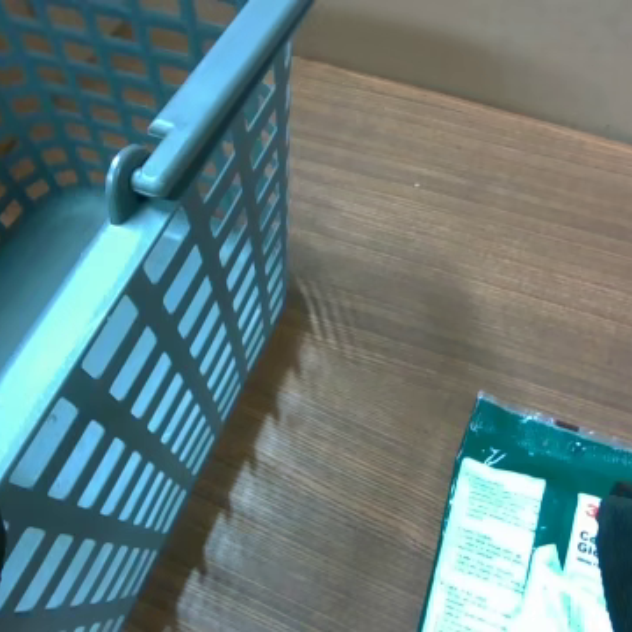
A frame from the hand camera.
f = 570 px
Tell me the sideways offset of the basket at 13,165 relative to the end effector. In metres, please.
0.223 m left
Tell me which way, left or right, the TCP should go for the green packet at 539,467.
Right
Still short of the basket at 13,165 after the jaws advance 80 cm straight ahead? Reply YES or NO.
NO
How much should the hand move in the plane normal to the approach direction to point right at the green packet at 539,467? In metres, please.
0.150 m right and 0.171 m down
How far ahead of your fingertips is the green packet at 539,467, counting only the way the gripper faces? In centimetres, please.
21.0 cm
